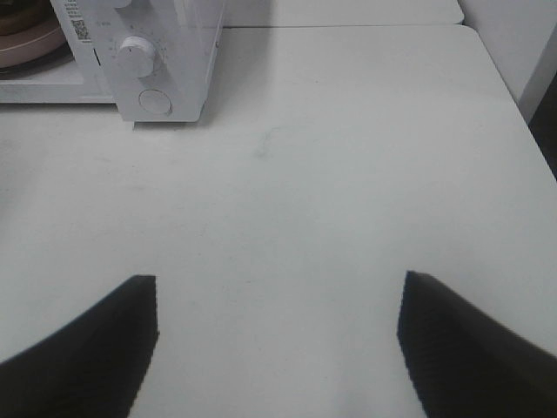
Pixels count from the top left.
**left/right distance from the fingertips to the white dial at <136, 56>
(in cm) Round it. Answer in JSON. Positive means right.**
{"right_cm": -13}

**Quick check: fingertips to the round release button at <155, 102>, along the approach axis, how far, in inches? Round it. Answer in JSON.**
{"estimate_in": 16}

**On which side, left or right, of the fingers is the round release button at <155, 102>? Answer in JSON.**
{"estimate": "left"}

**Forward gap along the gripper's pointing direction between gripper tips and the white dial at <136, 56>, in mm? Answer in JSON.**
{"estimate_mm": 359}

